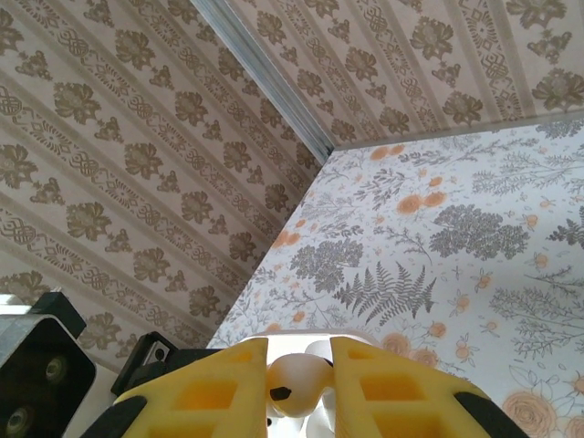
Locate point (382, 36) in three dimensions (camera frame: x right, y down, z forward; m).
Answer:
(0.146, -0.303, 0.586)

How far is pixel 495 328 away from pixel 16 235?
667mm

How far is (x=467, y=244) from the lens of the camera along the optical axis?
461 millimetres

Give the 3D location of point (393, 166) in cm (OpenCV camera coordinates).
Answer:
(18.5, -9.7, 66.4)

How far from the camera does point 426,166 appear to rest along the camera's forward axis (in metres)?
0.607

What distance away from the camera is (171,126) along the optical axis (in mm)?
679

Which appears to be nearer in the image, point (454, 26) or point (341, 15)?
point (454, 26)

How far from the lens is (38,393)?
12.1cm

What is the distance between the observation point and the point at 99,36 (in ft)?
1.950

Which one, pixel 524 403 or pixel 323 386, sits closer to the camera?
pixel 323 386

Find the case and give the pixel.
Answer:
(315, 345)

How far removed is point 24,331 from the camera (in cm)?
11.9

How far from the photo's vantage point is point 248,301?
0.674 m

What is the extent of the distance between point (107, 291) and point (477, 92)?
71.4 cm

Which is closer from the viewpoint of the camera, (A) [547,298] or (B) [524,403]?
(B) [524,403]

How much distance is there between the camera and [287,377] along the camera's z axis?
92mm

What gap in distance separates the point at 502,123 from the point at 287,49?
1.396 feet

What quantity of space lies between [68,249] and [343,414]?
64.9 cm
